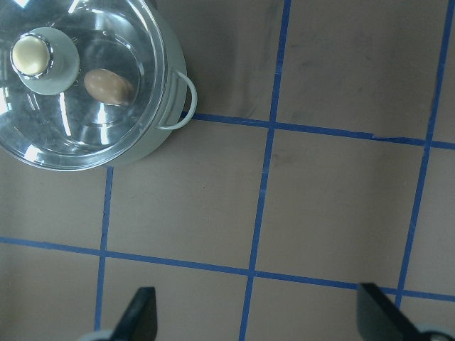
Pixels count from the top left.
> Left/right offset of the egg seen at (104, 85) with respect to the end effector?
Left: 0.17 meters
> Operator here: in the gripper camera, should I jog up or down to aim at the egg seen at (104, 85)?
Up
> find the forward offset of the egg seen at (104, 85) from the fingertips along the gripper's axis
About 0.27 meters
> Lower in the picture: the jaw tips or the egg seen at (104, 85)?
The jaw tips
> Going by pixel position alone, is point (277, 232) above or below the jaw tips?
Above
